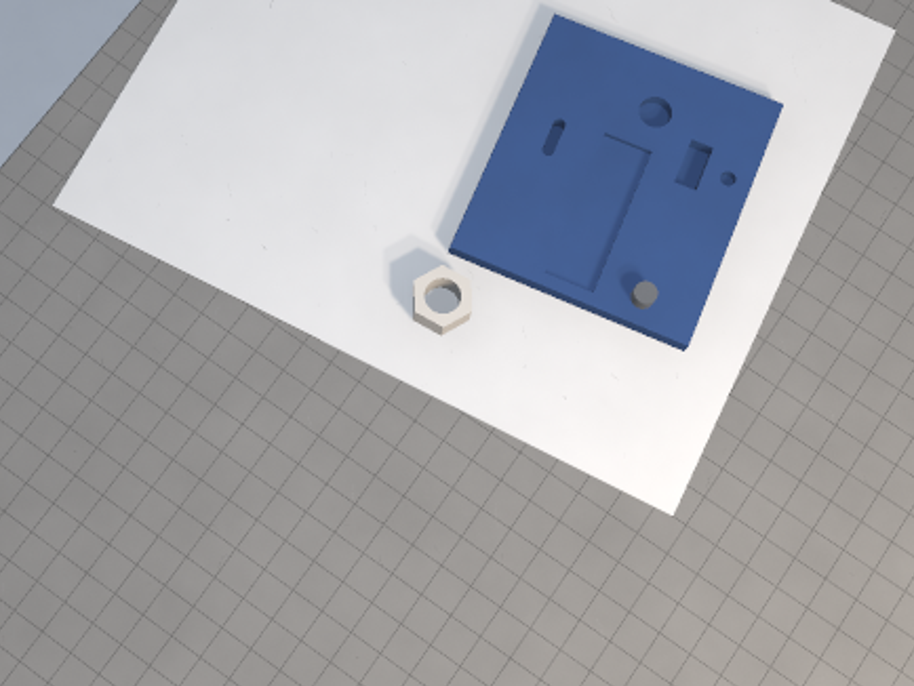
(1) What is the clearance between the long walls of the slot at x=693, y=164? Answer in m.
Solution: 0.013 m.
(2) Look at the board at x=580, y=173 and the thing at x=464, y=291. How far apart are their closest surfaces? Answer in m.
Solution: 0.014 m.
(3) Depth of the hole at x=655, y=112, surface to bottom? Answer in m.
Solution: 0.008 m.
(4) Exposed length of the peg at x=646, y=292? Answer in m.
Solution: 0.010 m.
